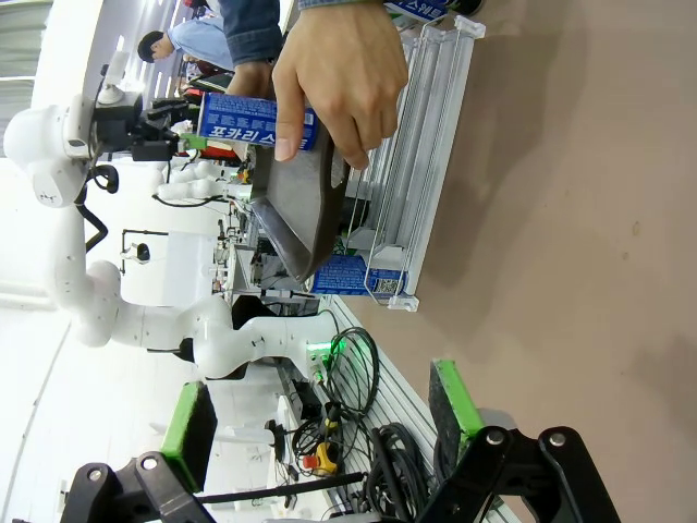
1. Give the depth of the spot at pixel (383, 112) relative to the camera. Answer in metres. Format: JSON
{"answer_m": 0.317}
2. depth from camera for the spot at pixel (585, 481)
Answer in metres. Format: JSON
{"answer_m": 0.075}
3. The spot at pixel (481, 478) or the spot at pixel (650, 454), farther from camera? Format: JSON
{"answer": "spot at pixel (650, 454)"}
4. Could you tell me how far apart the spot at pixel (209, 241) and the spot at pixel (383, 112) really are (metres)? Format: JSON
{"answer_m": 2.774}
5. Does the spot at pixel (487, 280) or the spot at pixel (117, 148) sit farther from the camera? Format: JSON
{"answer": "spot at pixel (117, 148)"}
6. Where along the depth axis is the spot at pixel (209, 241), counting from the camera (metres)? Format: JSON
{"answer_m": 2.867}
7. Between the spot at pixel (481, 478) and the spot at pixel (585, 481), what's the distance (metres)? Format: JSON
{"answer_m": 0.027}
